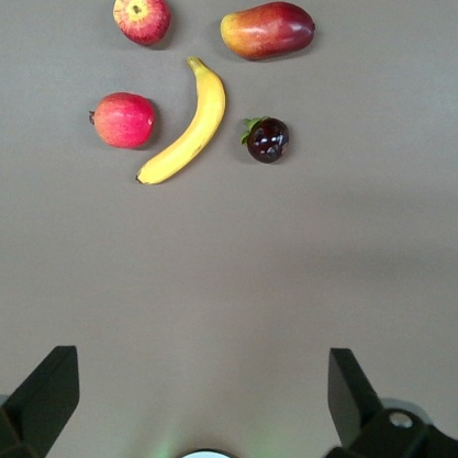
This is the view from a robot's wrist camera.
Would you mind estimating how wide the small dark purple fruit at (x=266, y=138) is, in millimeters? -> That'd be about 63mm.
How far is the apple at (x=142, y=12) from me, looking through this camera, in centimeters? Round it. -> Looks like 53cm.
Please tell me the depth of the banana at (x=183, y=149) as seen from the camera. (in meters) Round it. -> 0.59m from the camera.
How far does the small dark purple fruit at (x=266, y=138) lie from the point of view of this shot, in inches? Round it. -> I'd say 22in.
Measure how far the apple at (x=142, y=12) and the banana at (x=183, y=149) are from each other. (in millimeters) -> About 181mm, straight-line.
